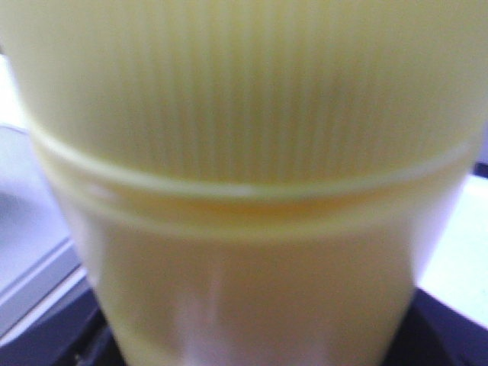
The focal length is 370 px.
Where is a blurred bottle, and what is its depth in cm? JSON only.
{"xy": [244, 184], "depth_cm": 12.4}
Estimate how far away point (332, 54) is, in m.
0.114
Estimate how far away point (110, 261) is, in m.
0.091
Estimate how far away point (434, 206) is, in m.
0.152
